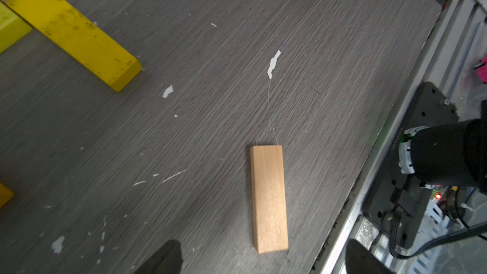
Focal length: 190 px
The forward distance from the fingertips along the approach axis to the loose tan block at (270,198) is 3 inches.
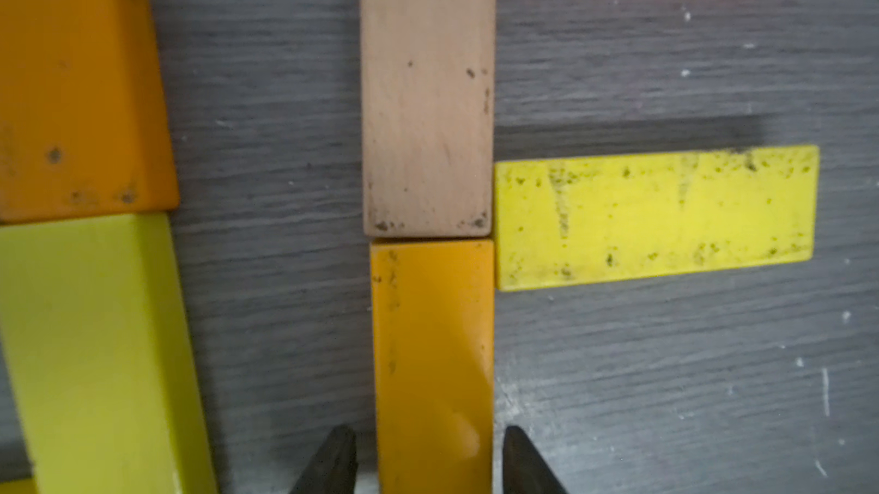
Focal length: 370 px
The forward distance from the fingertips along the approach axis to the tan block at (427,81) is 1 inch.
